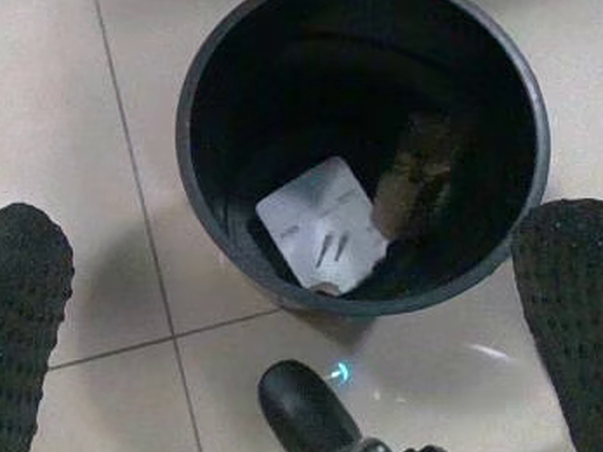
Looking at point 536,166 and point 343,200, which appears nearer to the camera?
point 536,166

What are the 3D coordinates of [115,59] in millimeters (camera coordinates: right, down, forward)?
(-199, -178, 738)

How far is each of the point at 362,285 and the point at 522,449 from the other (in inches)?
8.10

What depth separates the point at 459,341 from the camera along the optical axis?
0.70 metres

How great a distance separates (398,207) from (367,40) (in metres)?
0.15

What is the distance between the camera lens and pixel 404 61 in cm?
59.6

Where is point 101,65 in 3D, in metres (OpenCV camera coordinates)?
(-0.213, -0.172, 0.735)

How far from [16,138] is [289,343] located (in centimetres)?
34.8

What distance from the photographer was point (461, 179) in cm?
59.8

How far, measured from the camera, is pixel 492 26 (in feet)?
1.68

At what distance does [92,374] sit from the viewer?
0.66 meters

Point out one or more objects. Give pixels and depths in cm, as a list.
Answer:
- white packet (325,223): 68.8 cm
- brown scrap (419,166): 60.7 cm

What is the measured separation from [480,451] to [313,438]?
156mm

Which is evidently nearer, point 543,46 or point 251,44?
point 251,44

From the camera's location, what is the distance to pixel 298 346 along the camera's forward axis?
27.00 inches

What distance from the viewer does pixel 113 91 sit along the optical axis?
72.9 centimetres

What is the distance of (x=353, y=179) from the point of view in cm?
70.2
